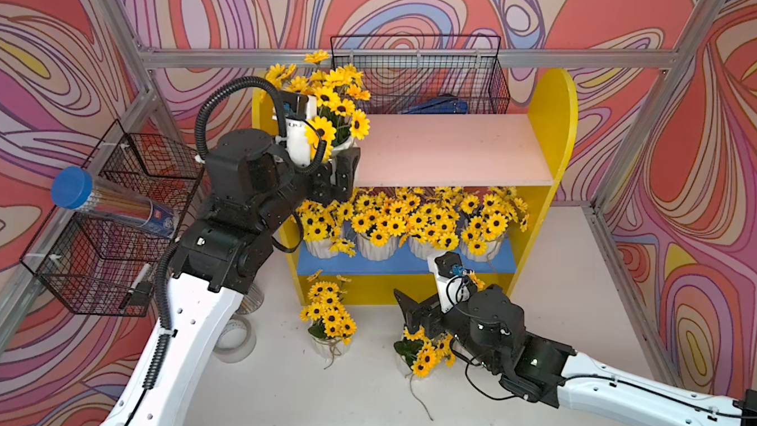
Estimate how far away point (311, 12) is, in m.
0.862
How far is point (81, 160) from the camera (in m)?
0.730
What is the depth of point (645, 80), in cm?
96.9
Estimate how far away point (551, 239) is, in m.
1.134
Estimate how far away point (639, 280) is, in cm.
108.4
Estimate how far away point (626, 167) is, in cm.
113.1
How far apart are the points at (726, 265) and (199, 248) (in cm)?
93.9
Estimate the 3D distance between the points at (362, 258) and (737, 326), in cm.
74.0
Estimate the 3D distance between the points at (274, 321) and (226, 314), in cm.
57.2
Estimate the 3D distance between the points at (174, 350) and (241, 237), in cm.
12.8
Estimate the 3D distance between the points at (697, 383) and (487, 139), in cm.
70.3
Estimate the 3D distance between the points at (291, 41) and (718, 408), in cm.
96.2
